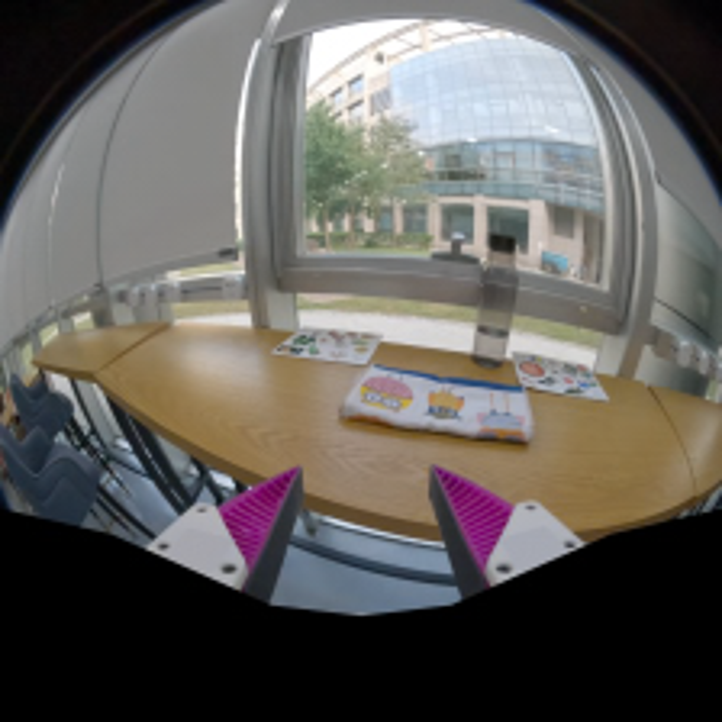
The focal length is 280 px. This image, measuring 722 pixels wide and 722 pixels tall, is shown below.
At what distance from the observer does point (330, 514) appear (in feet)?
0.914

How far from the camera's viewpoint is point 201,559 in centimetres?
6.0

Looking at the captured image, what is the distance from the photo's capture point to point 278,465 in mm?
314

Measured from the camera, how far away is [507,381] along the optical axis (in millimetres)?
461

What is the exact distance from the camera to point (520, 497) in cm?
24.9
